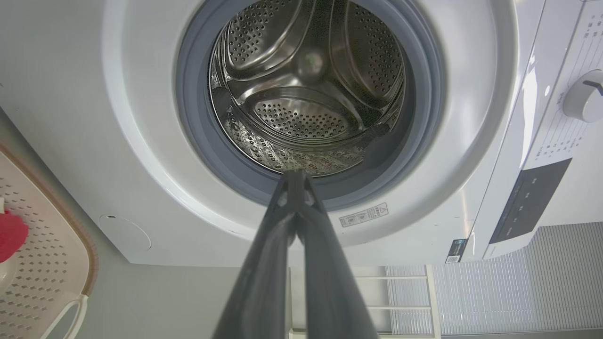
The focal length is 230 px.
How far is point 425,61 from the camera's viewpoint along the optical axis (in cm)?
26.0

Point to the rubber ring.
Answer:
[198,141]

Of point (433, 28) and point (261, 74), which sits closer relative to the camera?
point (433, 28)

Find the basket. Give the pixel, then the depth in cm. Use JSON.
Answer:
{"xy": [89, 263], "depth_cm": 34.2}

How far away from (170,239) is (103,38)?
1.172 ft

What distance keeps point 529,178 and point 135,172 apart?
1.931 feet

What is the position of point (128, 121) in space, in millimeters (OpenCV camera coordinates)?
(-247, -61, 329)

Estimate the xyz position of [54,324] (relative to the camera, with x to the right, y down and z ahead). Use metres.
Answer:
(-0.333, 0.218, 0.291)

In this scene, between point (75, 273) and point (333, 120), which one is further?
point (333, 120)

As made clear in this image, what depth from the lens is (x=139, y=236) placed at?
0.465 meters

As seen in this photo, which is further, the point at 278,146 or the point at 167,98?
the point at 278,146

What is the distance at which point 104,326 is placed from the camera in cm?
48.5

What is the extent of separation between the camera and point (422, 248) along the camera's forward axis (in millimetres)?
401

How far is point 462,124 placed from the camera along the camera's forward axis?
29.3cm

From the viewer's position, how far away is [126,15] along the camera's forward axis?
26.1 cm

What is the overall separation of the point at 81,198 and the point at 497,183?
27.37 inches

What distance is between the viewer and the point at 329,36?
1.915 ft

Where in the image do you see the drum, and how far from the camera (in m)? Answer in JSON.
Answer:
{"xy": [306, 93], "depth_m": 0.677}

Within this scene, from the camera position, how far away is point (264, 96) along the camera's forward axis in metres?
0.693

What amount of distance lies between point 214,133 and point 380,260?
37.1cm
